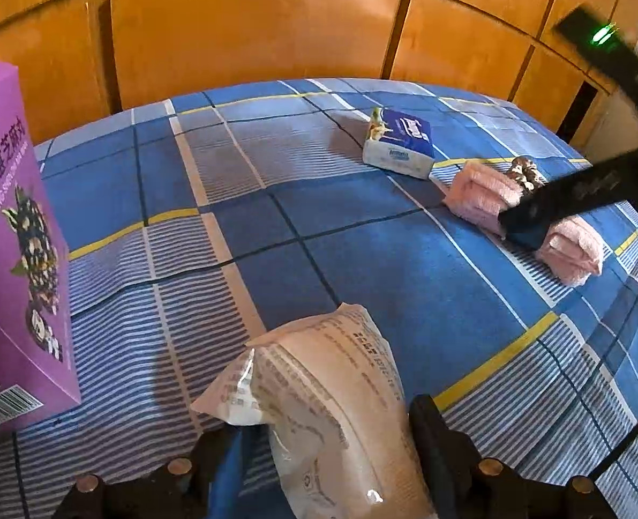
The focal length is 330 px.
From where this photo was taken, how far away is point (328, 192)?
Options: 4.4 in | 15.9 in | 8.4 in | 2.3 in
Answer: 8.4 in
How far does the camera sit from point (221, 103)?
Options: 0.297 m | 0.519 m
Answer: 0.297 m
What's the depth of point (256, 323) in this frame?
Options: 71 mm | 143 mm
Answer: 143 mm
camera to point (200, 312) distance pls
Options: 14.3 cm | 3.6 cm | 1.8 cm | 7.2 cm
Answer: 14.3 cm
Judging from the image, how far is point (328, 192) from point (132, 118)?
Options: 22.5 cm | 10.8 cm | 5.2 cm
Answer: 22.5 cm
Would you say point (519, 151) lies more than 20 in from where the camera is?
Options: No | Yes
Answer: No
